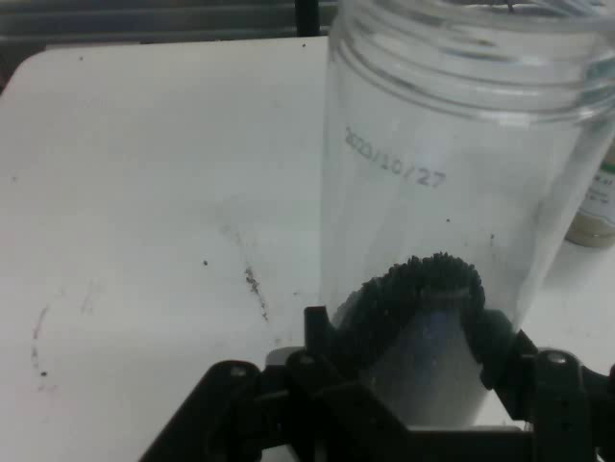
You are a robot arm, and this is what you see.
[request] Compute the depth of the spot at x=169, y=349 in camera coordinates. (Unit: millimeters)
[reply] It's roughly 301 mm from the lens.
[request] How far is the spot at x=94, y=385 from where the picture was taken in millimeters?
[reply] The spot at x=94, y=385 sits about 289 mm away.
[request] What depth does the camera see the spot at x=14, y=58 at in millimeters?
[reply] 726 mm.
